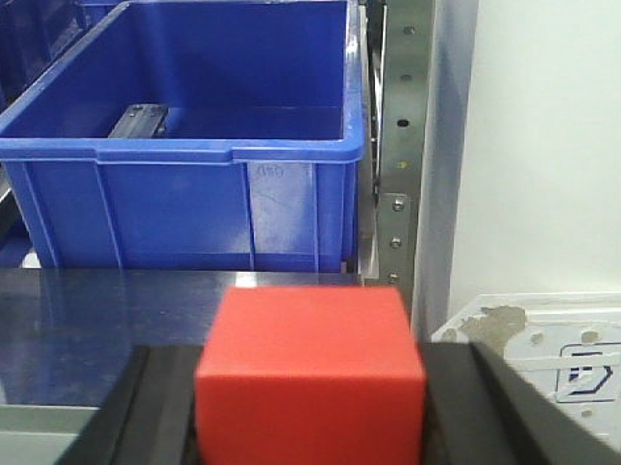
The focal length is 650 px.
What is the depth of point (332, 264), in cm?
64.8
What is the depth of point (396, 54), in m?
0.68
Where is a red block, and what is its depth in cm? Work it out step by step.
Location: (311, 367)
Endpoints: (195, 417), (422, 417)
Size in the image = 422 - 195 = 227 px
Real size: about 3.0 cm
Distance = focal length * real size / size in the image = 650 * 3.0 / 227 = 8.6 cm
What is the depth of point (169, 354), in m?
0.10
